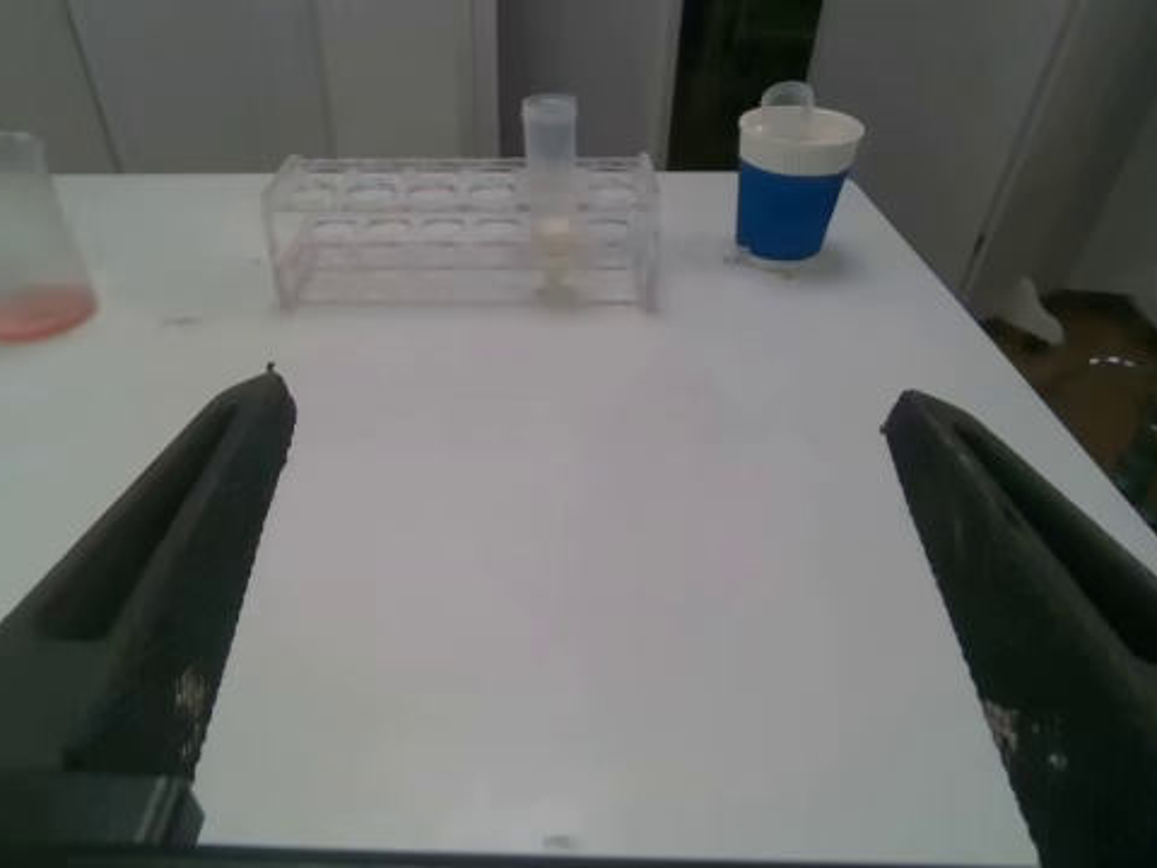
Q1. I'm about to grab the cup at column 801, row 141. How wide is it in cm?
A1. 6.6

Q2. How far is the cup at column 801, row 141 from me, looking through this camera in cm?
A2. 50.2

